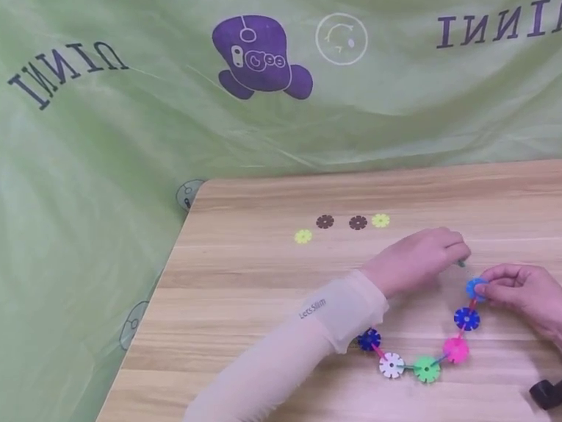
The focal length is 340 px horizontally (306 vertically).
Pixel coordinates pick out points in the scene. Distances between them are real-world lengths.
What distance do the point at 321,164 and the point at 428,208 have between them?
0.23m

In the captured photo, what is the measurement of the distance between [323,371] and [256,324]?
0.14 meters

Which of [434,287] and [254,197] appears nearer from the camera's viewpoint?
[434,287]

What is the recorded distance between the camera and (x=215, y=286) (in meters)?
0.62

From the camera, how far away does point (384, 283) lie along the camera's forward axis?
388 mm

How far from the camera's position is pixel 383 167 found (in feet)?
2.17

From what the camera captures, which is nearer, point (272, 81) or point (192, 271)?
point (272, 81)

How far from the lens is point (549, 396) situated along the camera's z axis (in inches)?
13.04

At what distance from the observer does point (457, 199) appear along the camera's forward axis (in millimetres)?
561

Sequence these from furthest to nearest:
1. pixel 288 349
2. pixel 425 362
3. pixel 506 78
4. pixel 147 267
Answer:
pixel 147 267 → pixel 506 78 → pixel 425 362 → pixel 288 349

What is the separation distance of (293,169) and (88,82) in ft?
1.15

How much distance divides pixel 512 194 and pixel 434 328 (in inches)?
11.64

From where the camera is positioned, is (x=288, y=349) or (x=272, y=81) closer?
(x=288, y=349)

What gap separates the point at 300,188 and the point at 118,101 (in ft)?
1.11

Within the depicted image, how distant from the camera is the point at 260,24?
458mm

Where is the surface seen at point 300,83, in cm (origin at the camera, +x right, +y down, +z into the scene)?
(2.9, -21.0, 51.3)

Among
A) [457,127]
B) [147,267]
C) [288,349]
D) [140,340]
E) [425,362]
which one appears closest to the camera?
[288,349]

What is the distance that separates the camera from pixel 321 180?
69.9 centimetres

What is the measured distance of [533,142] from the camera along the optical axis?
53.8 cm

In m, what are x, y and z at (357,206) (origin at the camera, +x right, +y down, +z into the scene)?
(0.142, -0.009, 0.627)

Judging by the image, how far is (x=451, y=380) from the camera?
15.87 inches

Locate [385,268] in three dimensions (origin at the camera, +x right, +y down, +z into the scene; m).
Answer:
(0.125, 0.077, 0.397)

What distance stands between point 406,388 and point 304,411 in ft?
0.45
